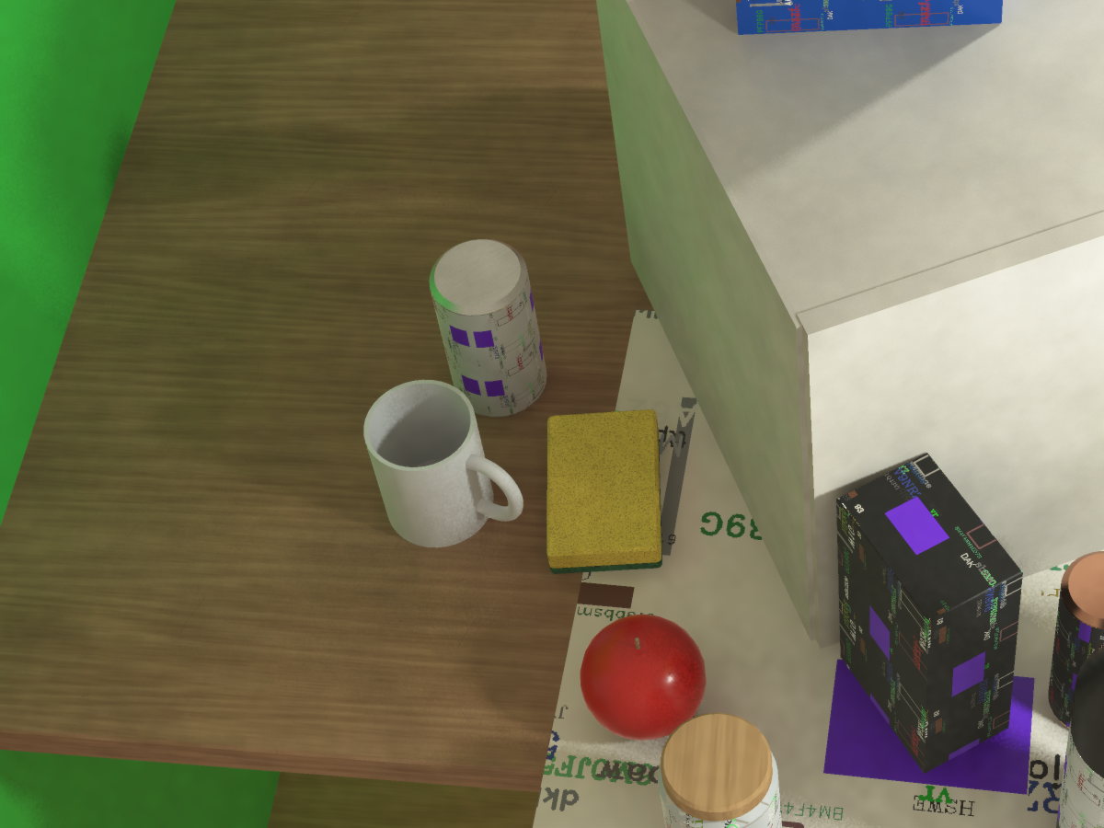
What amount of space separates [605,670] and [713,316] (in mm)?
230

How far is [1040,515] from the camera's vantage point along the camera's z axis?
1.450 metres

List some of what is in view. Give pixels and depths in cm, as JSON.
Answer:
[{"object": "mug", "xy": [445, 486], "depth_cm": 151.6}, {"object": "box", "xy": [926, 611], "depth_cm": 128.8}]

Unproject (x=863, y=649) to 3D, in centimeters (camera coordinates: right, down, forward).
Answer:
(19.1, 14.4, 142.7)

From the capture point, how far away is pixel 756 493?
150.9 centimetres

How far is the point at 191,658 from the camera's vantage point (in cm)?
153.9

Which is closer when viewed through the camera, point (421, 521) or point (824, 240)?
point (824, 240)

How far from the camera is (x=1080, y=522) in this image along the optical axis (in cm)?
147.2

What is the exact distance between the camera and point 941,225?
1.263 m

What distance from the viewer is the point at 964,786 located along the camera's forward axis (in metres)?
1.421

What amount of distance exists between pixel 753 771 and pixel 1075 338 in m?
0.305

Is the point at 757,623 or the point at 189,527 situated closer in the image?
the point at 757,623

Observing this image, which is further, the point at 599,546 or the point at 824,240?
the point at 599,546

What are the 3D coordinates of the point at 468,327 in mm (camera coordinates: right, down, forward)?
(-55, -57, 1544)

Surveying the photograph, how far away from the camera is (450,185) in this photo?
1763mm

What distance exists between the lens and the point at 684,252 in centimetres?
148.0

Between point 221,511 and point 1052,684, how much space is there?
1.882 feet

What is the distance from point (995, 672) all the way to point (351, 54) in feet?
2.556
